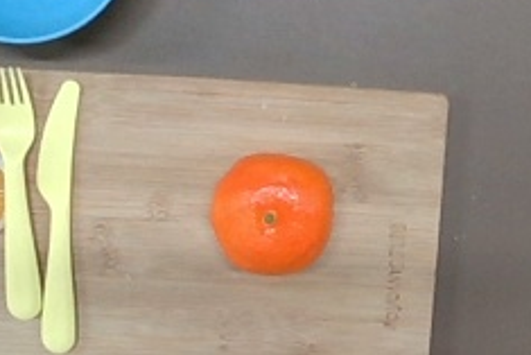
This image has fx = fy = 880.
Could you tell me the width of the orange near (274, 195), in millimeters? 71 millimeters.
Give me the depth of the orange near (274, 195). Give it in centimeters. 50.4 centimeters.
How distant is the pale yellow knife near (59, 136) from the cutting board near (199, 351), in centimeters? 16.3 centimeters.
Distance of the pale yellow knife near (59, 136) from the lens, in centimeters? 54.4 centimeters.
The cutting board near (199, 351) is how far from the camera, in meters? 0.568 meters.
